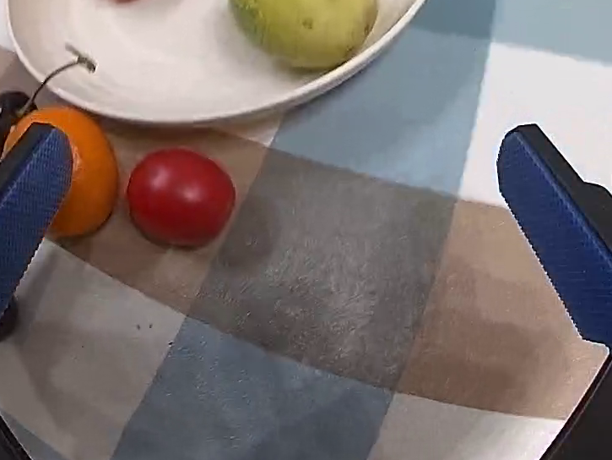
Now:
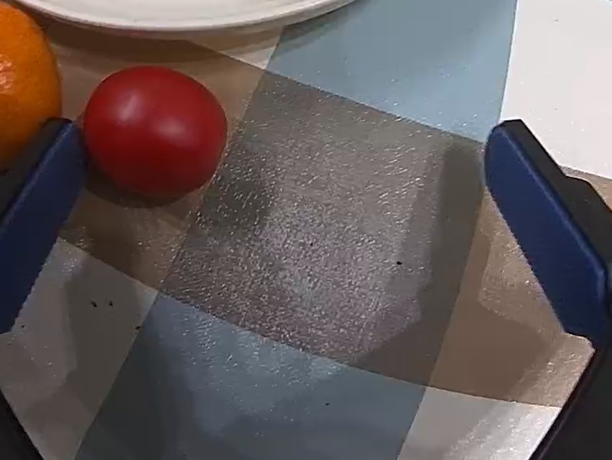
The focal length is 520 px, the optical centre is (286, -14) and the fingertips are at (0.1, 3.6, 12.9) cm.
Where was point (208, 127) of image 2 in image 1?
[219, 191]
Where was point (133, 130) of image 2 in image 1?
[162, 195]
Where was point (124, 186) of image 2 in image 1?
[157, 238]
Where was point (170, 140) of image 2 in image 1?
[190, 202]
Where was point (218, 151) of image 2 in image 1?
[228, 210]
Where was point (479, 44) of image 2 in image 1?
[447, 111]
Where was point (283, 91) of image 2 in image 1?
[281, 163]
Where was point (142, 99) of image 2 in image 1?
[168, 172]
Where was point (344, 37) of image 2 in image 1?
[331, 116]
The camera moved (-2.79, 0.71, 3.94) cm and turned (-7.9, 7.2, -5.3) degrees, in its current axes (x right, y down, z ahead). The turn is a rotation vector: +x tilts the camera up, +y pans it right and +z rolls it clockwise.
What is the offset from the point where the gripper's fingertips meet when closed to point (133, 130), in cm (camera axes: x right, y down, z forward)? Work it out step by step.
Match in image 1: (162, 195)
Lens distortion: too large to triangulate
Depth ~ 11.0 cm
Right of the camera ~ -3.4 cm
Down from the camera ~ 3.2 cm
Offset = (right, down, depth) - fingertips = (-3.4, 3.2, 11.0) - (0.1, 3.6, 12.9) = (-3.5, -0.4, -1.9) cm
Is that point where the fingertips would close? maybe
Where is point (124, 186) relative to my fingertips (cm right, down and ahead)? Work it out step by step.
Match in image 1: (157, 238)
Lens distortion: too large to triangulate
Depth ~ 11.4 cm
Right of the camera ~ -3.9 cm
Down from the camera ~ 4.8 cm
Offset = (right, down, depth) - fingertips = (-3.9, 4.8, 11.4) - (0.1, 3.6, 12.9) = (-4.0, 1.2, -1.5) cm
Is that point where the fingertips would close? maybe
